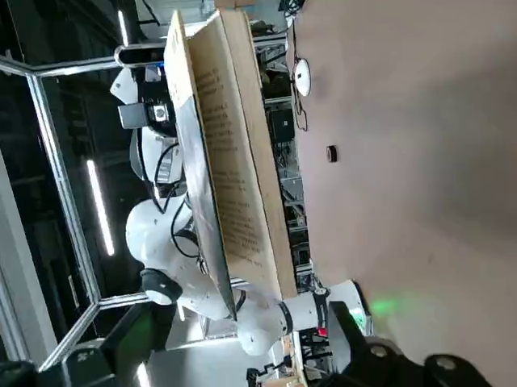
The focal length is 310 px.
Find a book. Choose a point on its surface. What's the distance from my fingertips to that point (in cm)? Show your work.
Where the fingertips would meet: pixel (242, 304), depth ~ 15.6 cm
Book: pixel (211, 68), depth ~ 22.4 cm
Forward = object depth - fingertip depth = 22.4 - 15.6 = 6.8 cm
Right of the fingertips ~ -2.6 cm
Down from the fingertips ~ -14.6 cm
Distance = sqrt(forward**2 + right**2 + down**2) = sqrt(6.8**2 + (-2.6)**2 + (-14.6)**2) = 16.3 cm
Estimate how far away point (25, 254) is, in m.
2.510
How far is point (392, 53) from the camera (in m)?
0.608
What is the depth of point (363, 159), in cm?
81.8
